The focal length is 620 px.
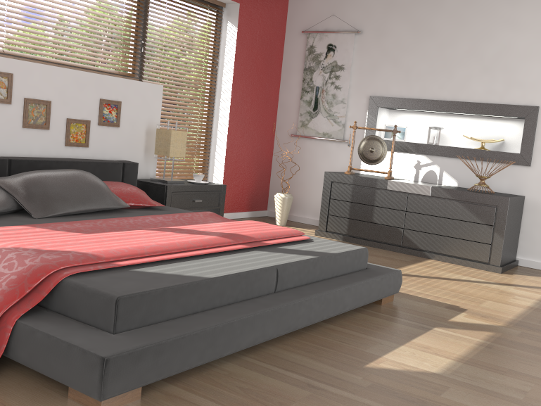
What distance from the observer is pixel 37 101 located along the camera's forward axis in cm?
431

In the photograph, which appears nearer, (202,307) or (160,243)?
(202,307)

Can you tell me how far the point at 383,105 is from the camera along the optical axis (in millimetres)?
5997

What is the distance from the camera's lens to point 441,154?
567 cm

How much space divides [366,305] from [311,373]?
1156mm

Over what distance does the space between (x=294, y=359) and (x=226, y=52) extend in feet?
13.7

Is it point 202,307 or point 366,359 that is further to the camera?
point 366,359

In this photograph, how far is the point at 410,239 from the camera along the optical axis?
530cm

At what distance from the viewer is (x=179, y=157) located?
5.88 metres

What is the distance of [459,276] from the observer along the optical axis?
180 inches

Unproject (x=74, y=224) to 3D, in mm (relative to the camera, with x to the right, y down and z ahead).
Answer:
(-976, 109, 3160)

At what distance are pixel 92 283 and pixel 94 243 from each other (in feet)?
1.56

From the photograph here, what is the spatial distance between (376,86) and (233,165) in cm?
161

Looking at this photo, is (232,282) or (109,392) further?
(232,282)

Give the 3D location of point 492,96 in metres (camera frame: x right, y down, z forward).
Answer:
(1.95, -0.94, 5.41)

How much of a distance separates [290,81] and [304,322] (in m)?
4.26

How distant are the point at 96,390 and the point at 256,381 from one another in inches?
24.1

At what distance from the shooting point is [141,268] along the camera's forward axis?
2.53m

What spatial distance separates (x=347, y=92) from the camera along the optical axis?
20.4 feet

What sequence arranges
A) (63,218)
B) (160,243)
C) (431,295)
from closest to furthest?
1. (160,243)
2. (63,218)
3. (431,295)

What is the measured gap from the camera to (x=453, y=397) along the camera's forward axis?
230cm

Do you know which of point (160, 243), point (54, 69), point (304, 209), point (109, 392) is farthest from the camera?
point (304, 209)

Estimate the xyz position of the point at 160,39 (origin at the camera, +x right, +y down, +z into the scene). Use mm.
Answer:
(-955, -1424, 5493)
